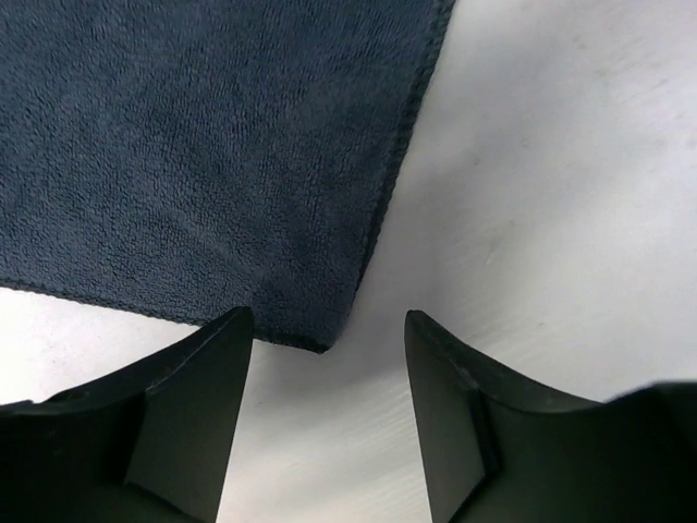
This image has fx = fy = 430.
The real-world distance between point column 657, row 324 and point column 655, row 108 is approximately 4 inches.
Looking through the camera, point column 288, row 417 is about 7 inches away.
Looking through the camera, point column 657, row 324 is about 7 inches away.
